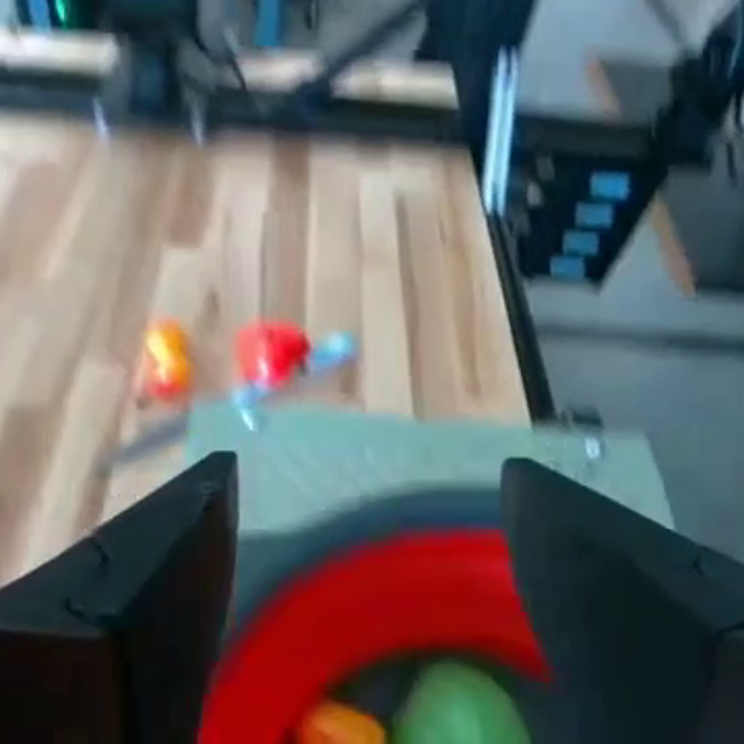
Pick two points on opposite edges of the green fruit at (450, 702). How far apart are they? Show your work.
Physical size ~ 3.6 cm
Endpoints: (406, 702), (513, 702)
Size in the image = 513 - 406 = 107 px
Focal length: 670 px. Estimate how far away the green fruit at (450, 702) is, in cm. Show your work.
Depth = focal length * physical size / size in the image = 670 * 3.6 / 107 = 22.5 cm
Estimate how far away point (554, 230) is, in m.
0.830
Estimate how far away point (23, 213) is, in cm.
63.5
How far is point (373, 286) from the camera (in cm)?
61.4
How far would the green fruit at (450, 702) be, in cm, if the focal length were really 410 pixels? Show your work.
Depth = focal length * physical size / size in the image = 410 * 3.6 / 107 = 13.8 cm
